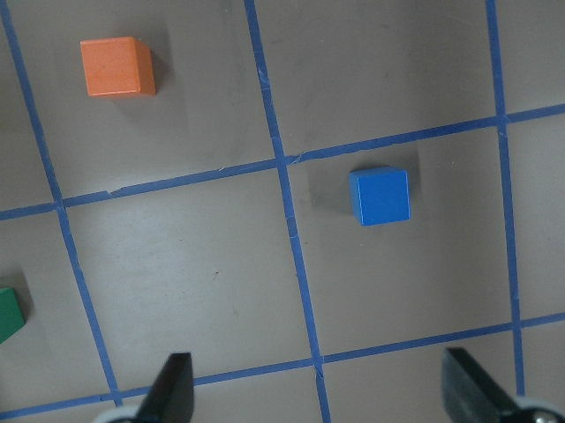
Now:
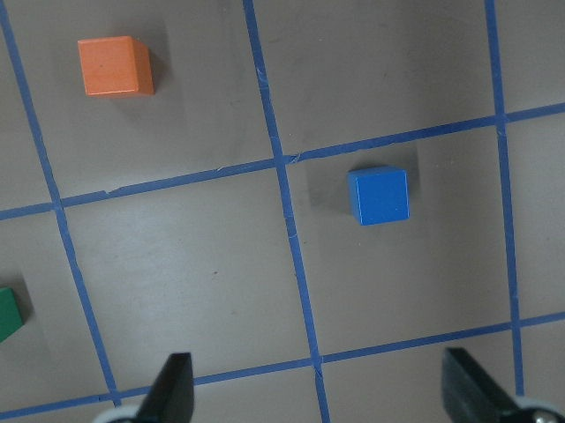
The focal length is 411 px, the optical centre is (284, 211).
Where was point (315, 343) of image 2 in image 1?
[316, 343]
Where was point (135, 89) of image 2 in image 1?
[137, 90]
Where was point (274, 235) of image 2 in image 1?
[276, 235]
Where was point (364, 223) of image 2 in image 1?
[365, 223]
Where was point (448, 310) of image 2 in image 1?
[448, 311]
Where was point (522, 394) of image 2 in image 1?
[522, 394]
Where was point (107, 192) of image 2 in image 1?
[109, 192]
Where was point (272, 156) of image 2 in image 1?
[273, 156]
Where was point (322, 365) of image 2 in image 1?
[323, 365]
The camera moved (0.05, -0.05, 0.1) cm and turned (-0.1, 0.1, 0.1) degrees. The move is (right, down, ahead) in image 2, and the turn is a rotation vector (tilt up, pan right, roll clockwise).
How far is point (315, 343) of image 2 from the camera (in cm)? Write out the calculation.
Same point in image 1: (316, 343)
Lens distortion: small
Corrected for the turn = (316, 343) rotated by (0.1, -0.1, -0.1) degrees = (315, 342)
Disparity in y = 342 - 343 = -1 px, too small to triangulate
Estimated depth ~ 47.5 cm
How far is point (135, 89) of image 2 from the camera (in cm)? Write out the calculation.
Same point in image 1: (137, 90)
Lens distortion: small
Corrected for the turn = (137, 90) rotated by (0.1, -0.1, -0.1) degrees = (136, 89)
Disparity in x = 136 - 135 = 1 px, too small to triangulate
Estimated depth ~ 37.0 cm
